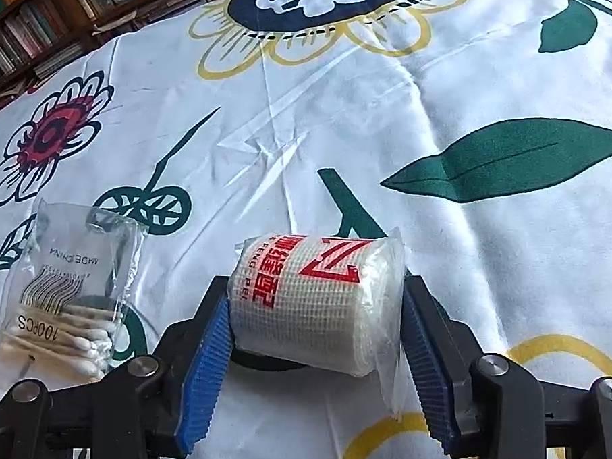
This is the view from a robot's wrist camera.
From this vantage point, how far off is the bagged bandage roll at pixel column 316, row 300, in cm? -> 9.9 cm
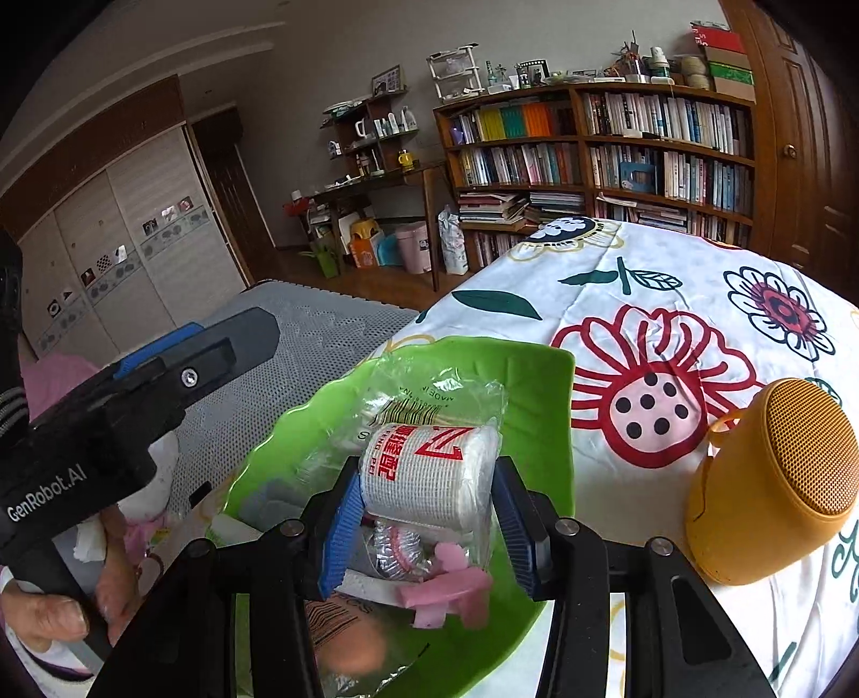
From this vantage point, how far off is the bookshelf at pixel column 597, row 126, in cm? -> 100.0 cm
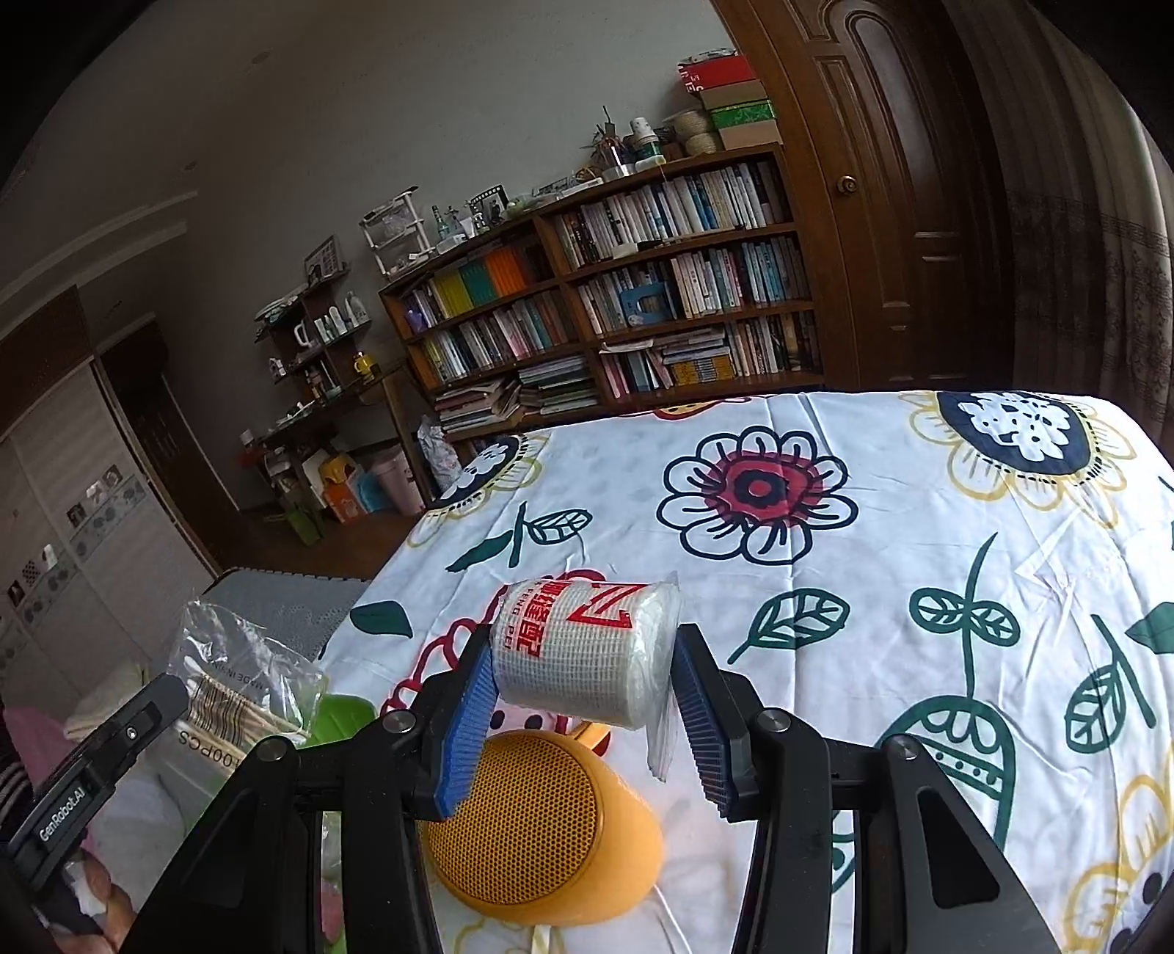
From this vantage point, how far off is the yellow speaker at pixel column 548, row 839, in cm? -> 10.7 cm
